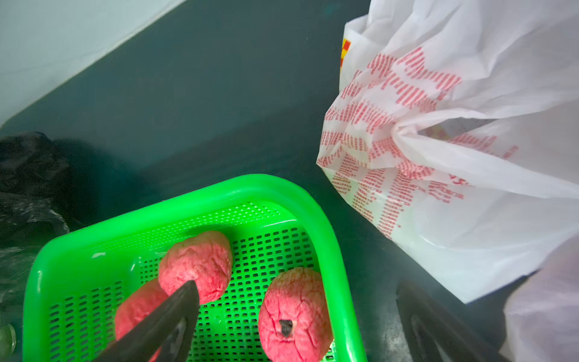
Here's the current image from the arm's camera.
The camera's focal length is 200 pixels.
Need to know if point x=161, y=335 is further from the camera than point x=289, y=255. (yes/no)
Answer:
No
Give me the depth of point x=181, y=95. Give it in centimetres.
Answer:
32
Check whether the distance from the camera to point x=415, y=214 is below 30cm. (yes/no)
Answer:
Yes
Could you figure out which of point x=387, y=266 and point x=314, y=66 is farther away?
Answer:
point x=314, y=66
Range to point x=57, y=112? Give it in centimetres.
Answer:
43
